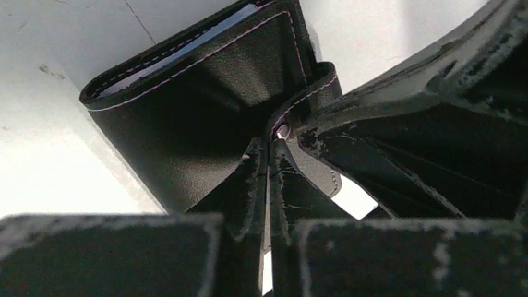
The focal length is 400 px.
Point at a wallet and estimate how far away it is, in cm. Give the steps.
Location: (231, 81)
Opposite edges: (136, 174), (334, 73)
Apparent size = √((334 - 136)² + (174 - 73)²) = 222 px
Actual size ≈ 8.2 cm
Distance from the camera = focal length × actual size / apparent size = 400 × 8.2 / 222 = 14.8 cm
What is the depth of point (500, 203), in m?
0.099
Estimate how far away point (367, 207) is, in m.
0.251
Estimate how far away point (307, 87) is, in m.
0.154
